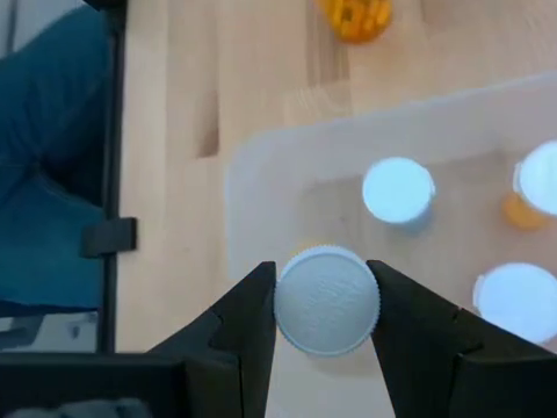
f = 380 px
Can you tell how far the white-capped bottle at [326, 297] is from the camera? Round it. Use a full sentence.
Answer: In camera coordinates, the white-capped bottle at [326, 297] has a depth of 9 centimetres.
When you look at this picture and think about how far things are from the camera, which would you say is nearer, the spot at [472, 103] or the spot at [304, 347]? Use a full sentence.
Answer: Between the spot at [472, 103] and the spot at [304, 347], the lens is nearest to the spot at [304, 347].
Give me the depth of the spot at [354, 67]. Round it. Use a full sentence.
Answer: The spot at [354, 67] appears at a camera distance of 23 centimetres.
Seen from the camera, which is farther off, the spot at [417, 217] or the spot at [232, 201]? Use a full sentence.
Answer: Of the spot at [417, 217] and the spot at [232, 201], the more remote from the camera is the spot at [232, 201].
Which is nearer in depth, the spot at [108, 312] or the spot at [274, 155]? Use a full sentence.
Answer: Of the spot at [108, 312] and the spot at [274, 155], the camera is closer to the spot at [274, 155].
